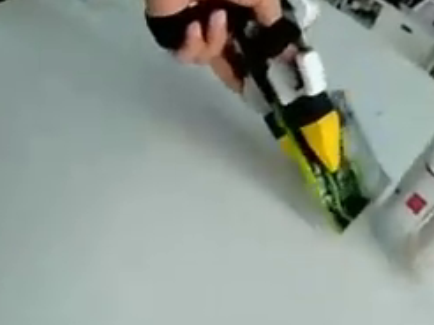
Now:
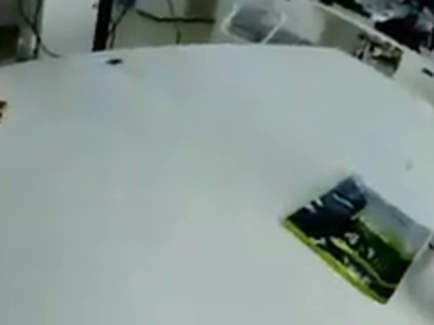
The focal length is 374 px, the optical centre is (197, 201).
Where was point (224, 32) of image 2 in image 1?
out of view
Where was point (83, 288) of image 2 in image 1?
[35, 215]
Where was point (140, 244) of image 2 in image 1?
[95, 171]
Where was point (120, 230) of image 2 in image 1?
[75, 157]
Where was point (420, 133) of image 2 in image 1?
[393, 83]
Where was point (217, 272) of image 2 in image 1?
[173, 201]
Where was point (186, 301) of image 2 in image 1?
[139, 229]
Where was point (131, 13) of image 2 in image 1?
out of view
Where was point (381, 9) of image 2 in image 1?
out of view
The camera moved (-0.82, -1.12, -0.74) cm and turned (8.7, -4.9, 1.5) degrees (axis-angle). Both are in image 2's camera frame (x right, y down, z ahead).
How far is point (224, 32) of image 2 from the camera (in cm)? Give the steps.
Same point in image 1: out of view, so can't triangulate
Depth by eye ≈ 194.3 cm
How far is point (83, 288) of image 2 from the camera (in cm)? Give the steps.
Same point in image 1: (35, 215)
Lens distortion: too large to triangulate
Depth by eye ≈ 22.1 cm
